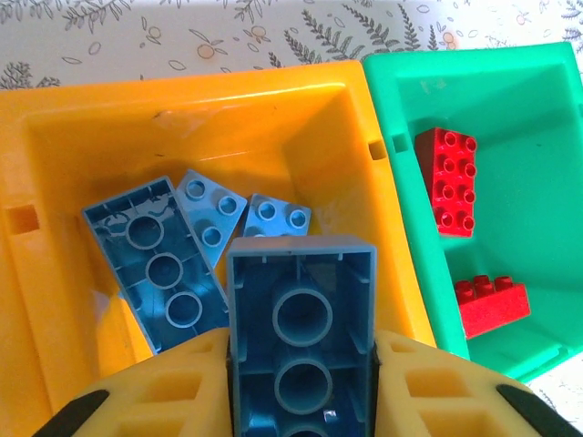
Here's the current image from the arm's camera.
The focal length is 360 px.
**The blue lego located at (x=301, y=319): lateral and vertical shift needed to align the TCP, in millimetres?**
Just 0 millimeters left and 16 millimeters up.

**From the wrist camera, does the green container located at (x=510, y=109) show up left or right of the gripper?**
Right, that's it.

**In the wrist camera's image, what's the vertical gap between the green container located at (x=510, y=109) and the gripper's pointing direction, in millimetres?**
Shift 41 millimeters up to line up.

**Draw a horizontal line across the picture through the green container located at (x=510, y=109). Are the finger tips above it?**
No.

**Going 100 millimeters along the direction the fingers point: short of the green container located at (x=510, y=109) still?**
yes

